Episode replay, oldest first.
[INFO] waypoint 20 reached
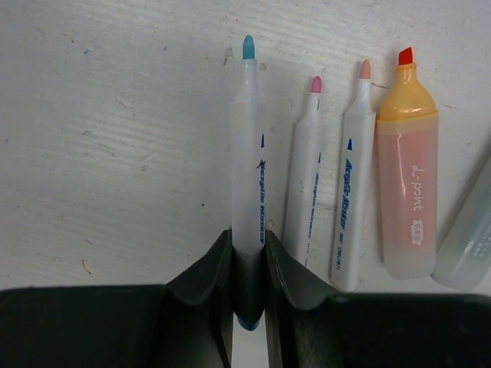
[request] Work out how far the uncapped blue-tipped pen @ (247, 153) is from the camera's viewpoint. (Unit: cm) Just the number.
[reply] 10.5
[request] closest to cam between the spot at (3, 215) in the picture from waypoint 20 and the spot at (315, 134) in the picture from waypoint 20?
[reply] spot at (315, 134) in the picture from waypoint 20
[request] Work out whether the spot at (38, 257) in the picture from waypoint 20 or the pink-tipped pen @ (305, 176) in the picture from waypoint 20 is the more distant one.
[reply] spot at (38, 257) in the picture from waypoint 20
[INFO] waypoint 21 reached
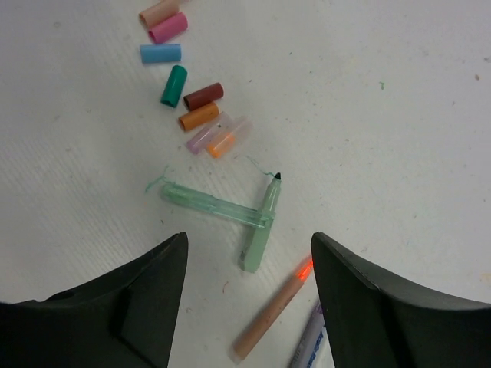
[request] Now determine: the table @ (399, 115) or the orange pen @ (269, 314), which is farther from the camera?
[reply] table
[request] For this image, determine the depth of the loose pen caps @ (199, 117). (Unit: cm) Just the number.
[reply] 23.1
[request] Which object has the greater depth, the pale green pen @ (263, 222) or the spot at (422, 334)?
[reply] pale green pen @ (263, 222)
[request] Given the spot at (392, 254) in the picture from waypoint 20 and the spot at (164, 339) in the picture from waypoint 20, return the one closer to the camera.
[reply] spot at (164, 339) in the picture from waypoint 20
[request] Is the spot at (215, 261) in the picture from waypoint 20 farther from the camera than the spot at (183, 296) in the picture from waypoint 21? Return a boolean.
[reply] false
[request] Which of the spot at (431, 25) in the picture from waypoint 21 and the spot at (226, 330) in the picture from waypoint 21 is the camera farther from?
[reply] spot at (431, 25) in the picture from waypoint 21
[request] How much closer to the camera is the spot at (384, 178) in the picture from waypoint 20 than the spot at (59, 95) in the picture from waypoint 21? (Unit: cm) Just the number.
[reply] 8.2
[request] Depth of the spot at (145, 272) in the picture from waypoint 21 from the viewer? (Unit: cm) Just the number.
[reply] 9.1
